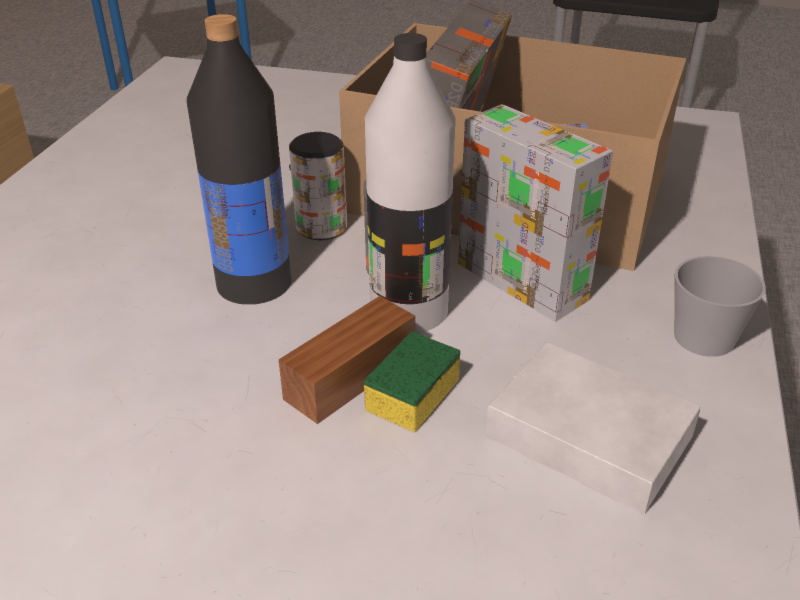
the cup at x=707, y=318 distance to camera - 863 mm.
depth at the sponge at x=412, y=381 - 810 mm.
est. distance the cup at x=707, y=318 to the bottle at x=239, y=169 - 498 mm.
foreground pick, the spot at pixel x=94, y=280 vs the bottle at x=239, y=169 - The bottle at x=239, y=169.
farther item, the spot at pixel x=19, y=271 vs the spot at pixel x=336, y=373 - The spot at pixel x=19, y=271.
the box at x=531, y=208 depth from viewpoint - 903 mm.
the spot at pixel x=94, y=280 ↔ the sponge at x=412, y=381 distance - 437 mm.
the spot at pixel x=443, y=301 z-depth - 931 mm.
